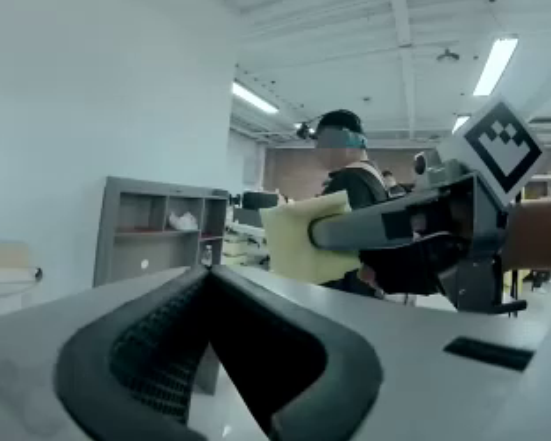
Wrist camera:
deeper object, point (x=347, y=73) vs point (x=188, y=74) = point (x=347, y=73)
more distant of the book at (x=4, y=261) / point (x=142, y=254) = point (x=142, y=254)
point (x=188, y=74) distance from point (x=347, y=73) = 90.4 in
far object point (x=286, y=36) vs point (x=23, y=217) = point (x=286, y=36)
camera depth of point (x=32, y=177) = 32.0 in
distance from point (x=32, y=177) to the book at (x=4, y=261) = 22.0 in
